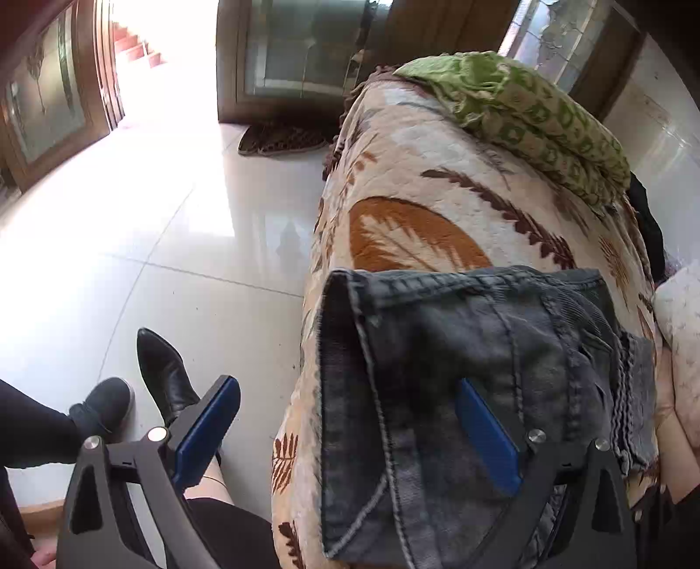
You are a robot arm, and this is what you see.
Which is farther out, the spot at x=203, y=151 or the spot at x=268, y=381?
the spot at x=203, y=151

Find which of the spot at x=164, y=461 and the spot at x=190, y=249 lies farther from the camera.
the spot at x=190, y=249

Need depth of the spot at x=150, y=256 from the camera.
57.6cm

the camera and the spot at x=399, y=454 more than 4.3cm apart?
yes

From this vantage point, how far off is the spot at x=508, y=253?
20.3cm

